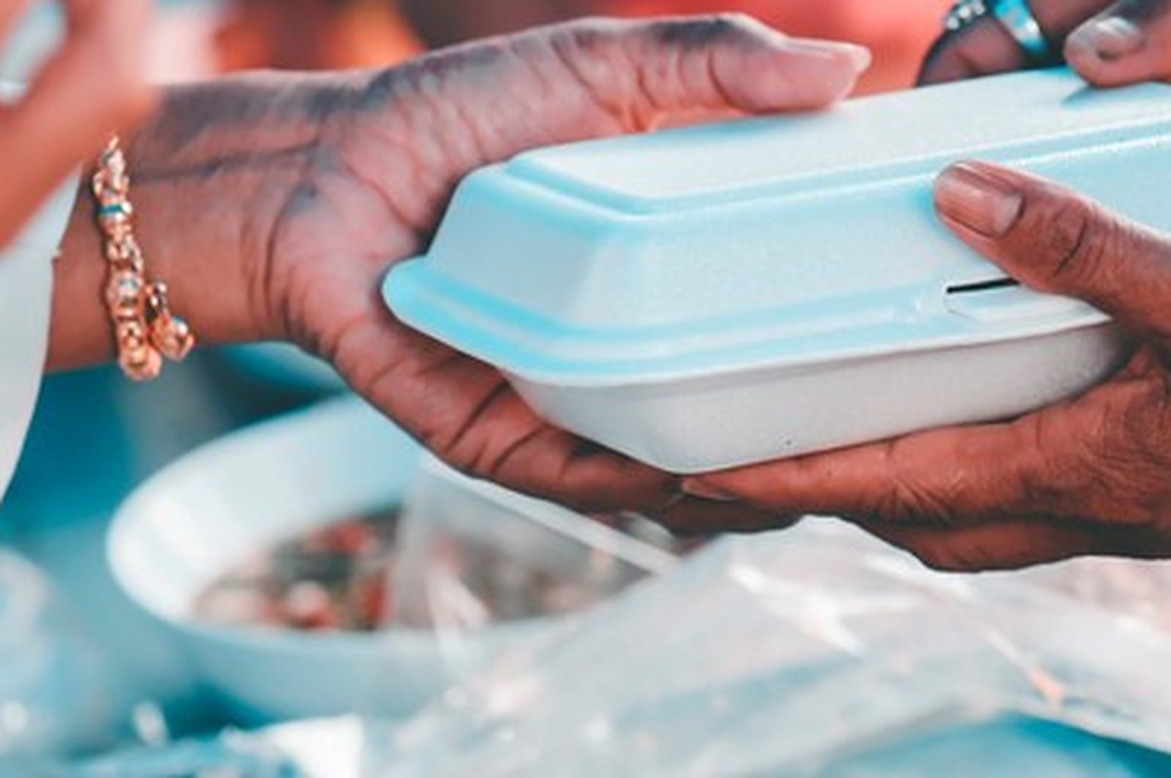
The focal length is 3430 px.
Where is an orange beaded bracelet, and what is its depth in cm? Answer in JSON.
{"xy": [130, 276], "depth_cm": 69.8}
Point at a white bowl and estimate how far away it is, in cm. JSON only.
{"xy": [264, 516], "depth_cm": 79.2}
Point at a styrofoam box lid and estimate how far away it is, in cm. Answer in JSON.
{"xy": [841, 229], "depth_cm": 62.5}
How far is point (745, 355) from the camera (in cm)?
61.5
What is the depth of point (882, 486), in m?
0.642
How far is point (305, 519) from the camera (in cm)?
80.0
